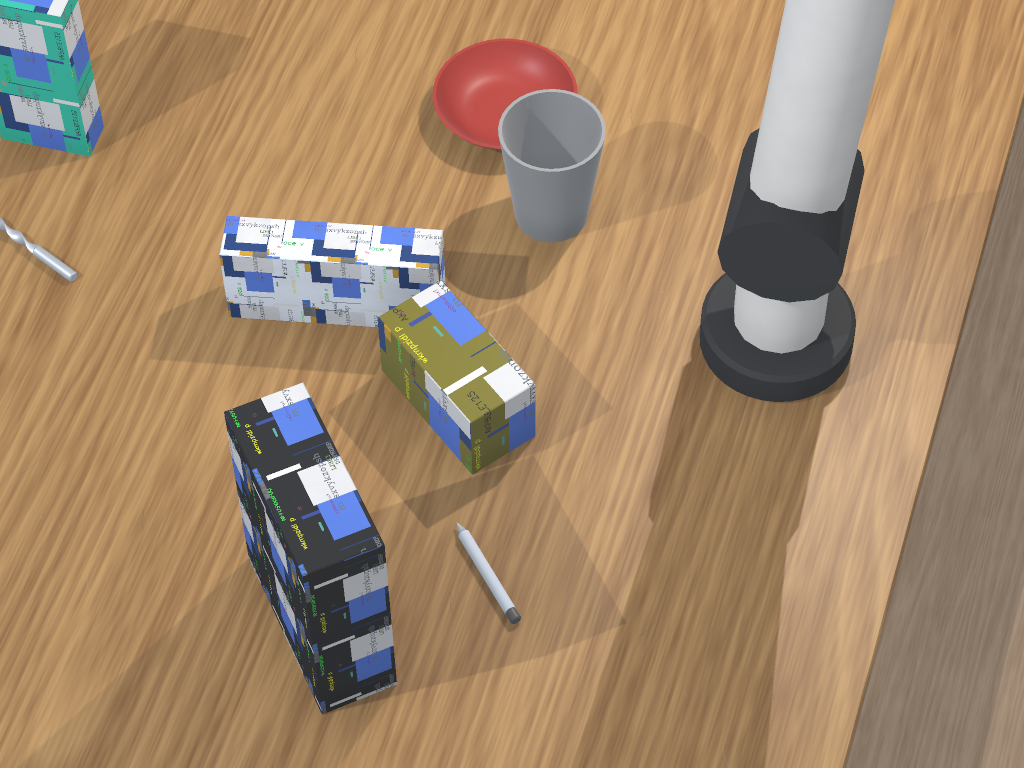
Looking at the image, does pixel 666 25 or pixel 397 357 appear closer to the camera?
pixel 397 357

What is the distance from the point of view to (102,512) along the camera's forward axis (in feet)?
7.01

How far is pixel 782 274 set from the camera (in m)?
2.07

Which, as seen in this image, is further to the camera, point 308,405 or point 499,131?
point 499,131

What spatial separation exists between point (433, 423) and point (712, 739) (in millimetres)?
348

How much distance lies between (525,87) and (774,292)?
395 millimetres

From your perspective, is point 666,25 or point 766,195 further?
point 666,25

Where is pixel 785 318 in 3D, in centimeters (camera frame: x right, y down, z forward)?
(21.5, -5.1, 213.7)

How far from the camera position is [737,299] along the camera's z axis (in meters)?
2.16

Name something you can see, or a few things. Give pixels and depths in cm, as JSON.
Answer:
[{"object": "cup", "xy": [551, 144], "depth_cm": 228.0}, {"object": "pen", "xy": [488, 575], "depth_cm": 209.1}]

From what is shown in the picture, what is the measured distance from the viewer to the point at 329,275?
85.97 inches

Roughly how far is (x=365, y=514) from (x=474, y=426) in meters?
0.23

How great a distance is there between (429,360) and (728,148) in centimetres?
37.8

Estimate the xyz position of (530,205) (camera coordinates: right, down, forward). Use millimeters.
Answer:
(15, -147, 2243)

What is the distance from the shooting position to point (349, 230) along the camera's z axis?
218.7 cm

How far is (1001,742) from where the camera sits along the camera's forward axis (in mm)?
2868

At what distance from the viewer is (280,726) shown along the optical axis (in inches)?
79.86

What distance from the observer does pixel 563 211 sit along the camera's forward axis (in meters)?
2.25
